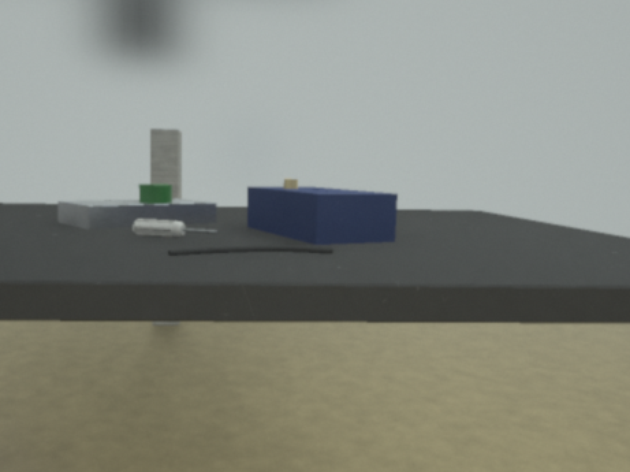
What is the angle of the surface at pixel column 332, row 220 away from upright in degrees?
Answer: 0°
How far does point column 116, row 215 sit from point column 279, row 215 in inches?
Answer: 8.6 inches
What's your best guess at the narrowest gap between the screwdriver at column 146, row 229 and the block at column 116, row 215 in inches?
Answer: 3.3 inches
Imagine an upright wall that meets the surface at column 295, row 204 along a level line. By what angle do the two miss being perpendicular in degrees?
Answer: 90°
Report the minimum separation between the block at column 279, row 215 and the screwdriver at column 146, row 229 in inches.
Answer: 3.6 inches
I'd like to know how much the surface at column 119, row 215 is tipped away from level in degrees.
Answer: 90°
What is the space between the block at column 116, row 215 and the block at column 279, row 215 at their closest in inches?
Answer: 2.8 inches
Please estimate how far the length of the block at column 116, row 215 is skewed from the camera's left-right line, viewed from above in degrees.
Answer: 44°
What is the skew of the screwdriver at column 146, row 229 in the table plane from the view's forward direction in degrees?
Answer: 75°
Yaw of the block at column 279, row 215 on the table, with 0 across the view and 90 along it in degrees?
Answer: 61°
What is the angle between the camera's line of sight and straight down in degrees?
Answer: 84°
